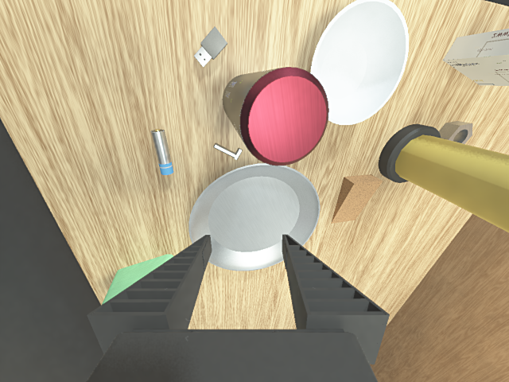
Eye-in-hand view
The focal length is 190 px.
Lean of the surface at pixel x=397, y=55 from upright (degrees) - 29°
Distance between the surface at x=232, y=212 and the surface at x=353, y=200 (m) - 0.198 metres
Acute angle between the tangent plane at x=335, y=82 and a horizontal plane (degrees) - 0°
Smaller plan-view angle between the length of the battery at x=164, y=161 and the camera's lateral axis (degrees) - 89°
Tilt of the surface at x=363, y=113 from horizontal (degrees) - 60°
